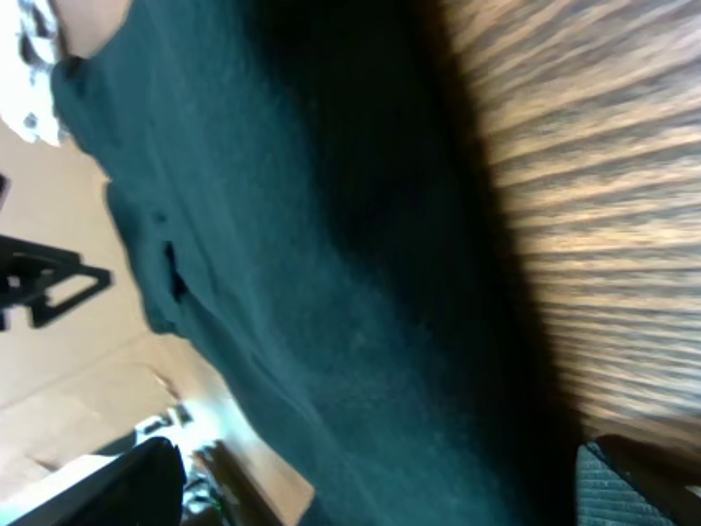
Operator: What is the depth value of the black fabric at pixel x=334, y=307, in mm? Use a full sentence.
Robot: Along the camera's viewing axis, the black fabric at pixel x=334, y=307 is 100 millimetres out.
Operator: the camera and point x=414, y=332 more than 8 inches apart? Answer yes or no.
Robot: no
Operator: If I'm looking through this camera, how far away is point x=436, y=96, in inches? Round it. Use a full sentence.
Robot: From the lens, point x=436, y=96 is about 4 inches away.
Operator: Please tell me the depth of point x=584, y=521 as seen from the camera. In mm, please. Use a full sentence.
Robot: Seen from the camera, point x=584, y=521 lies at a depth of 89 millimetres.
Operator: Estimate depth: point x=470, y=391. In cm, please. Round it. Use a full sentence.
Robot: The estimated depth of point x=470, y=391 from the camera is 10 centimetres.
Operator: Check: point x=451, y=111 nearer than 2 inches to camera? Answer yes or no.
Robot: no
